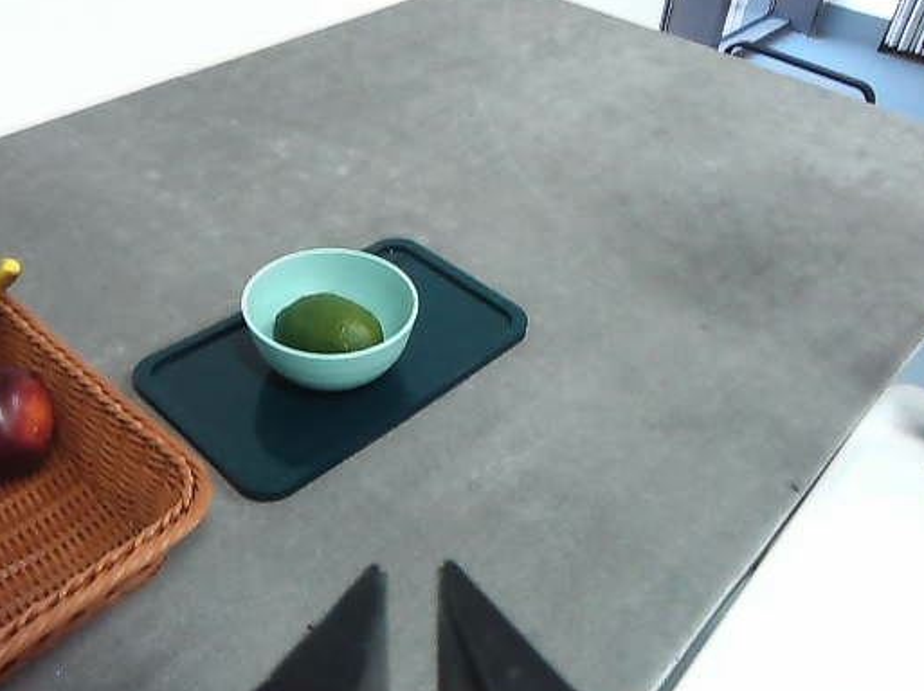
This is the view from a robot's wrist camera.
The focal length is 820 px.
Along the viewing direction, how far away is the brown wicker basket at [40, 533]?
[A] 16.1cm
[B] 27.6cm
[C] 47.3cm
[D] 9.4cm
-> C
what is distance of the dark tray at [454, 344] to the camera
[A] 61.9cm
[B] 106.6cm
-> A
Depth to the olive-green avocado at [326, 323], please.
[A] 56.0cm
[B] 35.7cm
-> A
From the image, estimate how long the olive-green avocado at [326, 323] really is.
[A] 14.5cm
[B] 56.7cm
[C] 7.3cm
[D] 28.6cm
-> C
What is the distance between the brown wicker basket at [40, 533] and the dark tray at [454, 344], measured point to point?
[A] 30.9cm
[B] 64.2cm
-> A
